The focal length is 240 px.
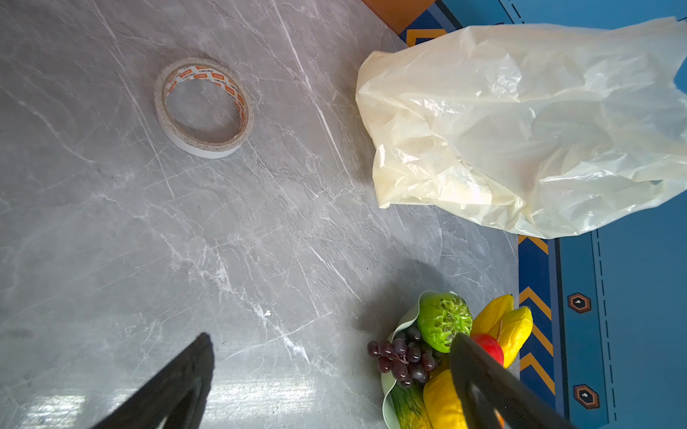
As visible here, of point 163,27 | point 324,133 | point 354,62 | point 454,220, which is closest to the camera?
point 163,27

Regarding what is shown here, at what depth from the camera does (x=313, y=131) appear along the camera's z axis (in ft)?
1.149

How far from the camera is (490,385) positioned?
0.246 ft

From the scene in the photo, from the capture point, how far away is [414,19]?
0.486 m

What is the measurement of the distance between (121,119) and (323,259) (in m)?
0.260

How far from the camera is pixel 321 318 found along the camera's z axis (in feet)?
1.085

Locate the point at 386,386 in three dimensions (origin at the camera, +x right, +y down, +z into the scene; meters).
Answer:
(0.054, 0.205, 0.321)

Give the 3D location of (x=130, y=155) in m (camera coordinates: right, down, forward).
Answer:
(-0.204, -0.053, 0.225)

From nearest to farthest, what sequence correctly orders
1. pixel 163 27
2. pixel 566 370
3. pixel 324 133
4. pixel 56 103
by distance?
1. pixel 56 103
2. pixel 163 27
3. pixel 324 133
4. pixel 566 370

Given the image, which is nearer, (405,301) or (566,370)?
(405,301)

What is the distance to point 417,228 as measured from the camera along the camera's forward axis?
46.7 cm

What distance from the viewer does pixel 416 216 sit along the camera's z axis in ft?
1.537

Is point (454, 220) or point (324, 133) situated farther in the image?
point (454, 220)

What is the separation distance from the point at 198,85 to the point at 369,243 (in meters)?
0.298

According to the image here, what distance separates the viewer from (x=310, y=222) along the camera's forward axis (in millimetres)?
333

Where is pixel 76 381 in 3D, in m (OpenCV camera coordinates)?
(-0.219, 0.128, 0.193)

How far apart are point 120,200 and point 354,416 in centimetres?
37.7

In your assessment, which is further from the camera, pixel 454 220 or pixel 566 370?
pixel 566 370

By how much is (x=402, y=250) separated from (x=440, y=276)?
11.9 cm

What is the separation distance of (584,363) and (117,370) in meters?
0.903

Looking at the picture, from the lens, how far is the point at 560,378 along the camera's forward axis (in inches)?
25.56

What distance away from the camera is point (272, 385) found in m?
0.286
